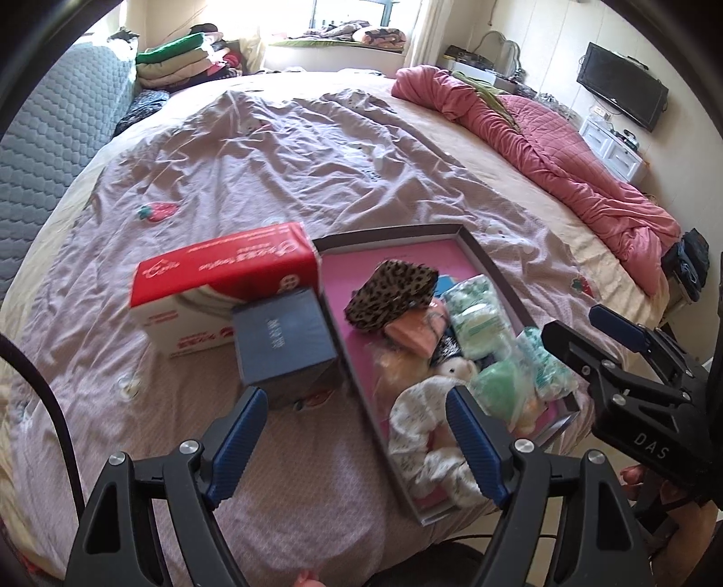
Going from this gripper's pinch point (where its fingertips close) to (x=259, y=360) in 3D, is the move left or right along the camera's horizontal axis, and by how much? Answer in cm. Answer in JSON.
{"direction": "left", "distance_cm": 7.3}

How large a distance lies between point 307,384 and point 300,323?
5.1 cm

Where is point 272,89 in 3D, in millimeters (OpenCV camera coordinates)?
(-355, -931, 813)

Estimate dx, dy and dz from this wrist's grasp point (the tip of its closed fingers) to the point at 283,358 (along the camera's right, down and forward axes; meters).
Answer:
(-0.055, -0.003, 0.067)

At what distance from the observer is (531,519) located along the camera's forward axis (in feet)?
0.142

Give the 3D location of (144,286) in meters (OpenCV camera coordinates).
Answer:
(-0.188, -0.026, 0.190)

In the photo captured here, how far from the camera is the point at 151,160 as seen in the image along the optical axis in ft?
1.296

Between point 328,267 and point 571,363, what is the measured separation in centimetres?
25.8

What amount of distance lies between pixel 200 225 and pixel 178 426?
0.276m

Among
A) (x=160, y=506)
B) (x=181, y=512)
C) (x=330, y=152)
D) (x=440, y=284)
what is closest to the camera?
(x=181, y=512)

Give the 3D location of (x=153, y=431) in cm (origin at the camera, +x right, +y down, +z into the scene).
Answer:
(-19.4, 10.9, 19.2)

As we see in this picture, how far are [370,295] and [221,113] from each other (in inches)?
23.08

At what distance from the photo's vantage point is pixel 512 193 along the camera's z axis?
1.810ft

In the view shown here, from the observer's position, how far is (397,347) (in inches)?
9.02

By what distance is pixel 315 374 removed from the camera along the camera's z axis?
20.9 cm

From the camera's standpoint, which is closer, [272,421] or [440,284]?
[272,421]

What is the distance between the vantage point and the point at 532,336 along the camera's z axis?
24.1 cm

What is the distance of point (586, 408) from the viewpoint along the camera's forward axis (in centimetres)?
27.8

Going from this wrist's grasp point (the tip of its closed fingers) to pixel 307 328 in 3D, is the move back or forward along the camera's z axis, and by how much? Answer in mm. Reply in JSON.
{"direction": "forward", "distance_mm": 82}

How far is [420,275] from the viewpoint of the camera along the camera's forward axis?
0.229 meters

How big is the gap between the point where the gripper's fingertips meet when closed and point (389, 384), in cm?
9.1

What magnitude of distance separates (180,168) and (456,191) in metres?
0.534

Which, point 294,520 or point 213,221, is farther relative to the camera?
point 213,221

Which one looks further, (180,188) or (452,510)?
(180,188)

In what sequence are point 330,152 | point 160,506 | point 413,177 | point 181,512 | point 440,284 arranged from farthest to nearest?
point 330,152 → point 413,177 → point 440,284 → point 160,506 → point 181,512

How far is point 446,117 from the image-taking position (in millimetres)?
813

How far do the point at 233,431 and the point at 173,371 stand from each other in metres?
0.207
